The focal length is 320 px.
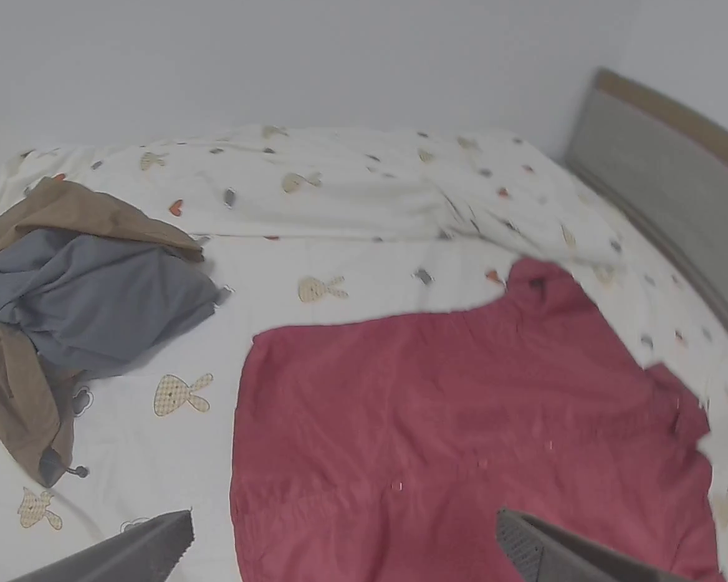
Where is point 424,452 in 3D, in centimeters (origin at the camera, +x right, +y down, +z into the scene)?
(7.0, 17.5, 32.7)

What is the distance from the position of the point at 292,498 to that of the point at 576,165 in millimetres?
1502

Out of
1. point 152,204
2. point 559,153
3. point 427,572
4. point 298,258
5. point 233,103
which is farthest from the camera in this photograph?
point 559,153

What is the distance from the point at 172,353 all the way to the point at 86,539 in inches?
10.65

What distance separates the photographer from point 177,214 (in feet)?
2.195

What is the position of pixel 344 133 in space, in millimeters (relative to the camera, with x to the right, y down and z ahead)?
(-51, -470, 941)

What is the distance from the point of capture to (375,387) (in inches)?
15.03

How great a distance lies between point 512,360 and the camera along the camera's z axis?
43.4cm

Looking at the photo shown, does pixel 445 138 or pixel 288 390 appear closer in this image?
pixel 288 390

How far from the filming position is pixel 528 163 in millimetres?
908

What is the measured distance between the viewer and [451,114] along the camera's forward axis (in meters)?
1.047

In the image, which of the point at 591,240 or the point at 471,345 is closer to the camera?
the point at 471,345

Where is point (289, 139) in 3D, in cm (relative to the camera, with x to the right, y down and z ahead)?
(-20.3, -43.7, 88.9)

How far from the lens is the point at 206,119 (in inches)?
35.20

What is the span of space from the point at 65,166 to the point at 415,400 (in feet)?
3.424

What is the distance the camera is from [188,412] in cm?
34.6

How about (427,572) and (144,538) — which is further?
(427,572)

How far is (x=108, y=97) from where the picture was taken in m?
0.750

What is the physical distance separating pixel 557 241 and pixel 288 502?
2.202 ft

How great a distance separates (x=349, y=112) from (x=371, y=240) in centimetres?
57.6

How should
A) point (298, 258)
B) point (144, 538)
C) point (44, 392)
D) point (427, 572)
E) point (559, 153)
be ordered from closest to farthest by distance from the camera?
point (144, 538) → point (427, 572) → point (44, 392) → point (298, 258) → point (559, 153)

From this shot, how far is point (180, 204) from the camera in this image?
68.0 cm

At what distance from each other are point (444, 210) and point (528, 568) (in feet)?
2.106
